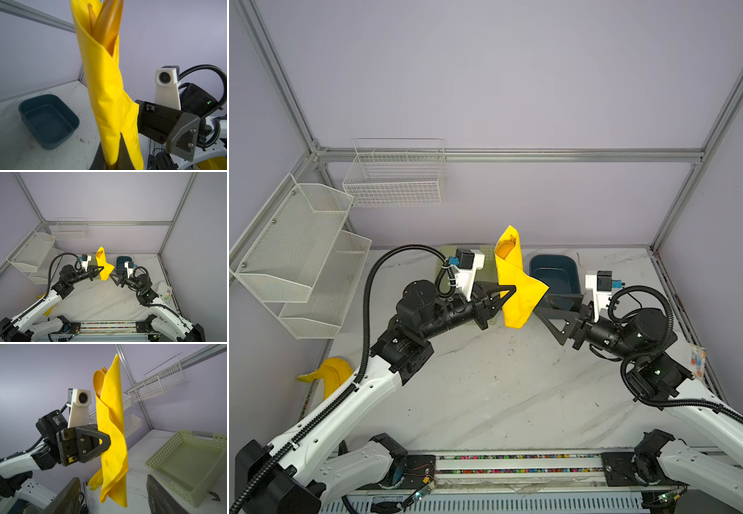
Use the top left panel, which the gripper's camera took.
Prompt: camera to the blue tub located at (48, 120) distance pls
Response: I'd say 458 millimeters.

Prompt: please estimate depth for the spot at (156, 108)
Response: About 197 millimeters from the camera.

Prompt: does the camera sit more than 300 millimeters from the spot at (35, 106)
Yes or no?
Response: yes

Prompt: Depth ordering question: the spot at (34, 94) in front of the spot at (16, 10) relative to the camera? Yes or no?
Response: no

